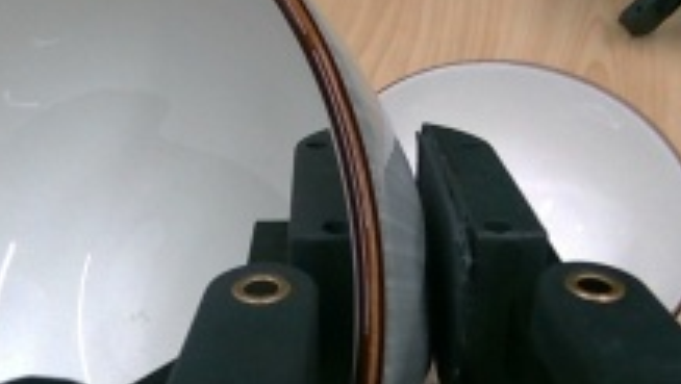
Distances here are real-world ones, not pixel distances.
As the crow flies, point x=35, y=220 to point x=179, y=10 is 7.0 cm.
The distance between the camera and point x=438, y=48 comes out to 38.3 cm.
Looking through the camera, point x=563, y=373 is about 6.6 cm away.
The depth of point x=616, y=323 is 6.9 cm.
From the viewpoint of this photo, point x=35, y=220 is 16.9 cm away.
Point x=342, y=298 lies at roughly 8.1 cm from the camera.
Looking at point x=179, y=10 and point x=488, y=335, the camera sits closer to point x=488, y=335.
